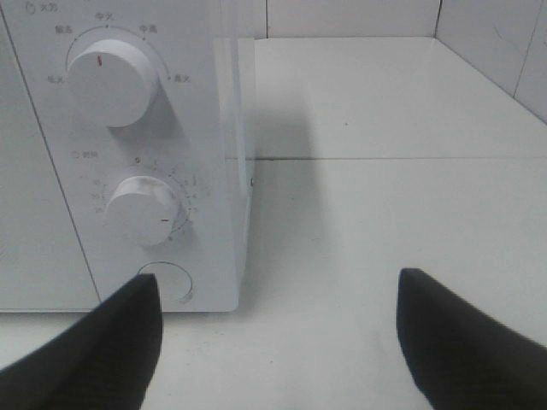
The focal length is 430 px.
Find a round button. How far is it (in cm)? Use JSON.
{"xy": [113, 79], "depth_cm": 19.0}
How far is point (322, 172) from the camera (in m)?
0.486
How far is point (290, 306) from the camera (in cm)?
31.8
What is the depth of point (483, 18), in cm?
70.7
